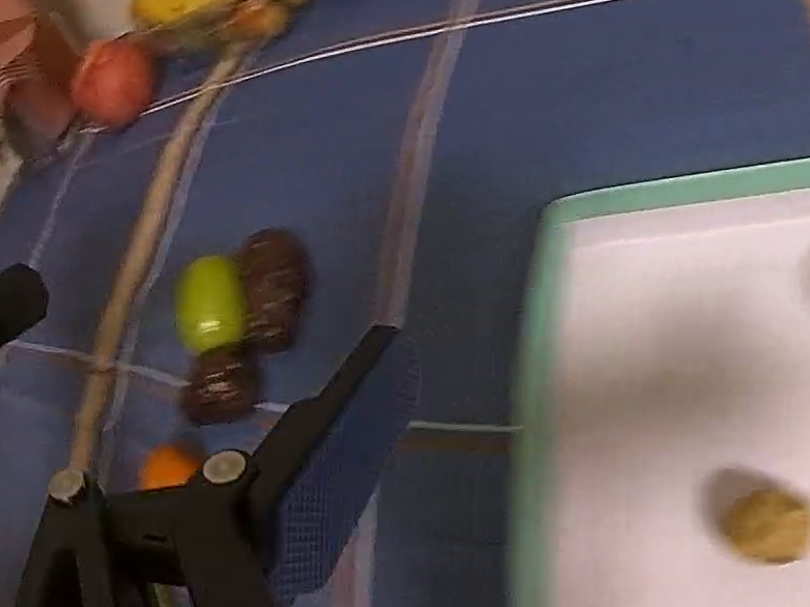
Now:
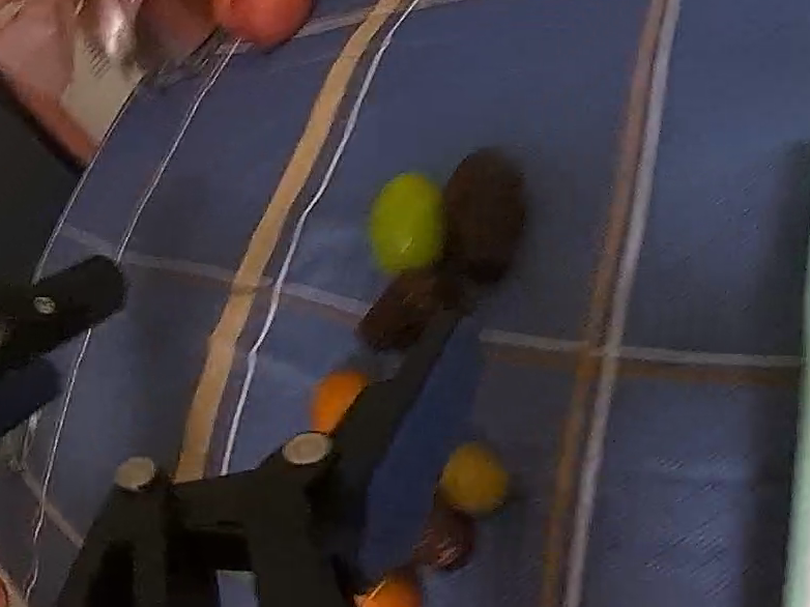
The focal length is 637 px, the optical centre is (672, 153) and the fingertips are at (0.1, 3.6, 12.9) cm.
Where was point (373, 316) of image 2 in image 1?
[189, 394]
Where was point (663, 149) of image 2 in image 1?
[427, 217]
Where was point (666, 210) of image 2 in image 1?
[429, 280]
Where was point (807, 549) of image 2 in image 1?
out of view
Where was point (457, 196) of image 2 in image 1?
[243, 277]
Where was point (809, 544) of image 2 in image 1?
out of view
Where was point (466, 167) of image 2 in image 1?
[249, 249]
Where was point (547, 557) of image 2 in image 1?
out of view
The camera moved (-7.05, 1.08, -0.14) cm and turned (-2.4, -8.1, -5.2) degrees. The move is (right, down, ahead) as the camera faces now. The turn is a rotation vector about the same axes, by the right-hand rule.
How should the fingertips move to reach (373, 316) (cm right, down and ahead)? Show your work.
Match in image 1: (189, 394)
Lens distortion: too large to triangulate
Depth by eye ≈ 25.0 cm
Right of the camera ≈ -13.1 cm
Down from the camera ≈ 7.1 cm
From the fingertips = (right, down, depth) - fingertips = (-13.1, 7.1, 25.0) - (0.1, 3.6, 12.9) = (-13.2, 3.5, 12.1) cm
Is that point where the fingertips would close? no
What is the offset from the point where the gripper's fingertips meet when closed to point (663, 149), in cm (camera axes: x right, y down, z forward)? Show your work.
Match in image 1: (427, 217)
Lens distortion: too large to triangulate
Depth by eye ≈ 28.8 cm
Right of the camera = (x - centre x) × depth / focal length = (663 - 672) × 28.8 / 637 = -0.4 cm
Down from the camera = (y - centre y) × depth / focal length = (149 - 153) × 28.8 / 637 = -0.2 cm
From the fingertips = (right, down, depth) - fingertips = (-0.4, -0.2, 28.8) - (0.1, 3.6, 12.9) = (-0.5, -3.8, 15.9) cm
Is that point where the fingertips would close? no
